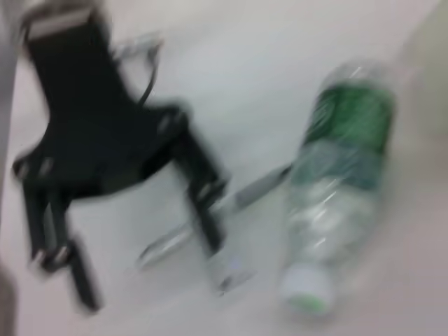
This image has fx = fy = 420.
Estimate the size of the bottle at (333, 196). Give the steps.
Actual span ≈ 17.6 cm
Opposite edges: (315, 315), (354, 63)
Apparent span = √((354 − 315)² + (315 − 63)²) = 255 px
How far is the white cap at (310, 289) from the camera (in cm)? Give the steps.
Actual span ≈ 3.1 cm
Opposite edges: (280, 289), (334, 289)
Apparent span = 334 − 280 = 54 px
Distance = focal length × actual span / apparent span = 420 × 3.1 / 54 = 24.1 cm
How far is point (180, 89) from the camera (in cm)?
45.1
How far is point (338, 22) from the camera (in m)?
0.44
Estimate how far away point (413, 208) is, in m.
0.29
